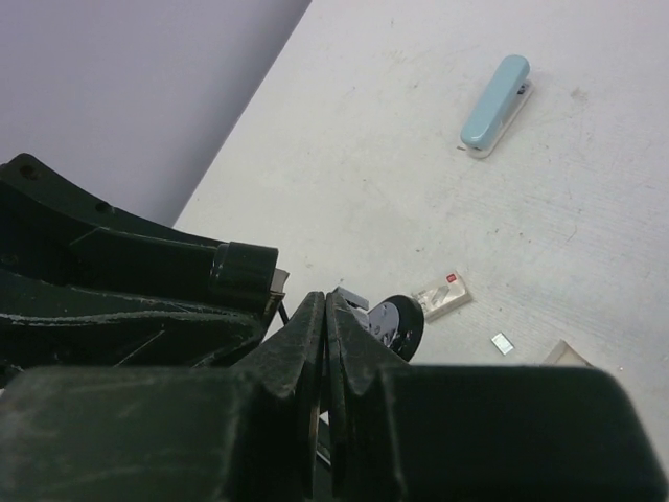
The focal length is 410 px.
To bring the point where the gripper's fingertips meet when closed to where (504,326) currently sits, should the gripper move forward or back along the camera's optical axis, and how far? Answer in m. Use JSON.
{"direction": "forward", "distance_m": 0.242}

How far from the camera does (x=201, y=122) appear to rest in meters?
0.714

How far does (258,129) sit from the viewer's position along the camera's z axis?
665mm

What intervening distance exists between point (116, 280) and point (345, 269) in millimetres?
343

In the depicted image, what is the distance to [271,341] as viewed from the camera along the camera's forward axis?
0.096m

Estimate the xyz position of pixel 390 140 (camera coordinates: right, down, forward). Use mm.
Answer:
(75, -140, 531)

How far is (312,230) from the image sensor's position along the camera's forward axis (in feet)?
1.779

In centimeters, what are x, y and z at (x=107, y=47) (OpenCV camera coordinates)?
(-31.5, -28.2, 56.8)

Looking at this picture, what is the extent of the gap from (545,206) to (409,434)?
1.429ft

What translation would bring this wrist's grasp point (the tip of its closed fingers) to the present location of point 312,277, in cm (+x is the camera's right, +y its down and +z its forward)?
(-2.3, 1.7, 36.7)

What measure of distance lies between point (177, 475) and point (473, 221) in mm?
447

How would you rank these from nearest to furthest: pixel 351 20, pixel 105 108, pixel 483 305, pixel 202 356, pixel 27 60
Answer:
1. pixel 202 356
2. pixel 483 305
3. pixel 27 60
4. pixel 105 108
5. pixel 351 20

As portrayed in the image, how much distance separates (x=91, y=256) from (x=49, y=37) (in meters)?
0.510

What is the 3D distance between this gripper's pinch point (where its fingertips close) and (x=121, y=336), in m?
0.080

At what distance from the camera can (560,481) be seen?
0.029 meters

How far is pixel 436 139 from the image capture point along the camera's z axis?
499mm

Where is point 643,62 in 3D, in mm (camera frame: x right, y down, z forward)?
(315, -190, 413)

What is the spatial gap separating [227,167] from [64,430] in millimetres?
673

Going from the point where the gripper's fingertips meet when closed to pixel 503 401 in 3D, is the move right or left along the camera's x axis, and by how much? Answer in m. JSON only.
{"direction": "right", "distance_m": 0.016}

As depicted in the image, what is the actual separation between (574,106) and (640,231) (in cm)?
15.3

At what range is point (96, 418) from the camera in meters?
0.031

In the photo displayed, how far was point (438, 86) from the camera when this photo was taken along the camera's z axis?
524mm

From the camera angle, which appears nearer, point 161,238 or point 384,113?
point 161,238

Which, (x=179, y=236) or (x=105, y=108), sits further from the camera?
(x=105, y=108)

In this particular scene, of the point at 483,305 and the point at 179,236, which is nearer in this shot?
the point at 179,236

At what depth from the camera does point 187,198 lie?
0.746 metres

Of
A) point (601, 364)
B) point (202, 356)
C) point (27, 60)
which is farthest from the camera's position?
point (27, 60)
